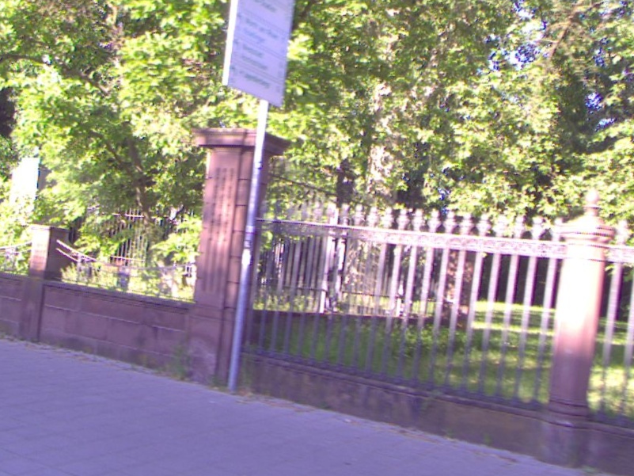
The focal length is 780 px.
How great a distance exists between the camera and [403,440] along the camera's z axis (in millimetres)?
7011

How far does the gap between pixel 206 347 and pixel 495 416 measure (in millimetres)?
3247

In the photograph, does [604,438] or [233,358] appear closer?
[604,438]

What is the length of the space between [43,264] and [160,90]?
2.83 meters

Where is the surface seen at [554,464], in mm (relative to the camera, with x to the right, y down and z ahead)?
(2007, 1861, 6754)

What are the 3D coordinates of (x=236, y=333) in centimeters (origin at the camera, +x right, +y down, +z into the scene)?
(-90, 101, 849)

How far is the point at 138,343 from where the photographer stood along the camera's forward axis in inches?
367

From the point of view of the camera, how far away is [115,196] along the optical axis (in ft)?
44.8

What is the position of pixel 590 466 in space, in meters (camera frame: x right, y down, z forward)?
(2.29, 1.86, 6.72)

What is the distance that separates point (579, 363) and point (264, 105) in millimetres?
3980

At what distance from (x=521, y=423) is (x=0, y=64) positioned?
372 inches

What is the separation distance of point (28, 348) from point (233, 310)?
304 centimetres

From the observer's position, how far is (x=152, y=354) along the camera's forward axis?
9.21m

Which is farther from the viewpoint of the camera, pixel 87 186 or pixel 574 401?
pixel 87 186

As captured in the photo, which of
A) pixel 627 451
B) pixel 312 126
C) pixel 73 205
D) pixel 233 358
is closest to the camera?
pixel 627 451

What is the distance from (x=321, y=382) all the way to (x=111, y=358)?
2968 mm

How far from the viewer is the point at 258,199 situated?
836 centimetres

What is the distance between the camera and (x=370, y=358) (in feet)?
29.1

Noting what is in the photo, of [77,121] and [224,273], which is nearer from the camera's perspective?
[224,273]

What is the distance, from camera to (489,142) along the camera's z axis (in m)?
22.1

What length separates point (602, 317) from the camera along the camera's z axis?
275 inches

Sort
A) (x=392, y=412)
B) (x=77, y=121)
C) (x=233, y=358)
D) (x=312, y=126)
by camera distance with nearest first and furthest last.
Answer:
(x=392, y=412) < (x=233, y=358) < (x=312, y=126) < (x=77, y=121)

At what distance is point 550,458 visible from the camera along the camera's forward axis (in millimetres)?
6763
